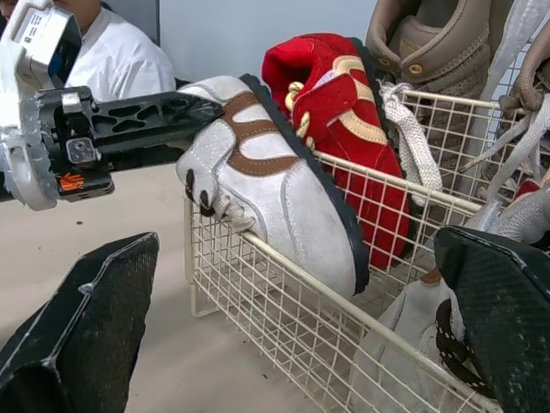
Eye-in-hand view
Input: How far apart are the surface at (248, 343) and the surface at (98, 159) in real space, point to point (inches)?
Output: about 6.8 inches
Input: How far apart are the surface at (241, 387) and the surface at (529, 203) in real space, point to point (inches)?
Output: about 8.2 inches
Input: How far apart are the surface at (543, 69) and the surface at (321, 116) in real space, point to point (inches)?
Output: about 4.7 inches
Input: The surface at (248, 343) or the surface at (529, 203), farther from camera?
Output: the surface at (248, 343)
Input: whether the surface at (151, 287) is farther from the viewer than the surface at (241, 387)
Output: no
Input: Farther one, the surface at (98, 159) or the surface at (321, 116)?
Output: the surface at (321, 116)
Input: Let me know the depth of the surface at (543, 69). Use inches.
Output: about 8.0 inches
